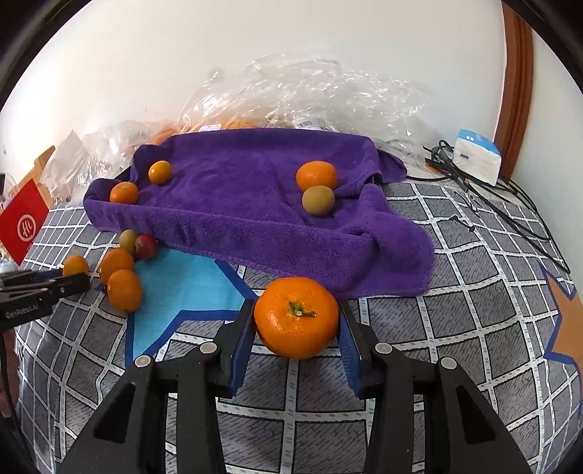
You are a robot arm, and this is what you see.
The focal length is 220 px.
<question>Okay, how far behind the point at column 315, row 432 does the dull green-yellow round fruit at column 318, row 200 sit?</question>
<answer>9.9cm.</answer>
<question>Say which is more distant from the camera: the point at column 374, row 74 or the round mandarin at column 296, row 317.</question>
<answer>The point at column 374, row 74.</answer>
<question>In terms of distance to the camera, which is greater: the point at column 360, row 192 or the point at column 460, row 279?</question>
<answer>The point at column 360, row 192.</answer>
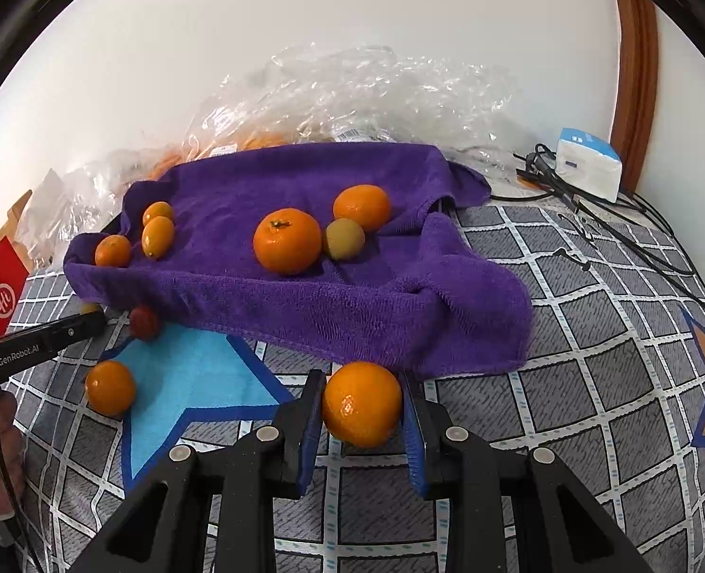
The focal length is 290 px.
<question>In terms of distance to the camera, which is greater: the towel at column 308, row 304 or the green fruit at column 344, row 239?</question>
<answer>The green fruit.</answer>
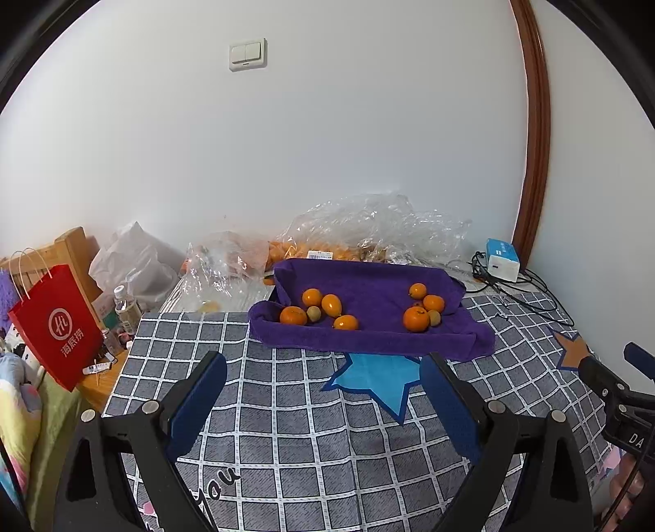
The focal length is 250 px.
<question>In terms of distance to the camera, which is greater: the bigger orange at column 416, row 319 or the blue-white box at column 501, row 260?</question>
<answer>The blue-white box.</answer>
